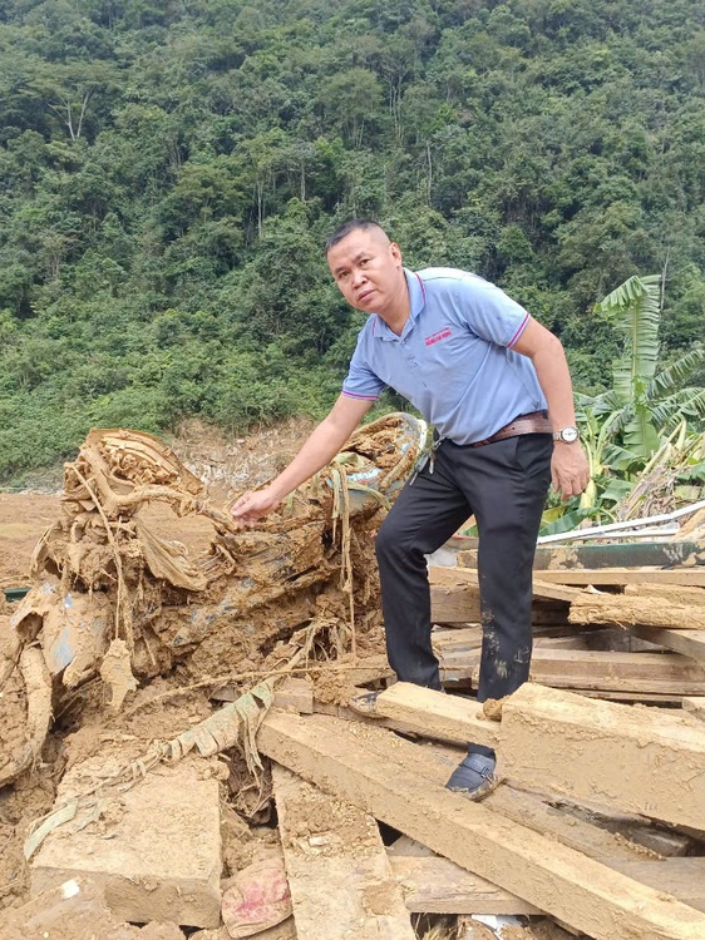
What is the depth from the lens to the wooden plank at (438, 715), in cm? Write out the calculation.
Edges: (376, 700), (499, 731)
Physical size across the line of sight ~ 35.7 cm
Apparent size = sqrt((499 - 376)**2 + (731 - 700)**2) = 127 px
Focal length ~ 780 px
Distance from the camera = focal length * physical size / apparent size = 780 * 35.7 / 127 = 219.3 cm
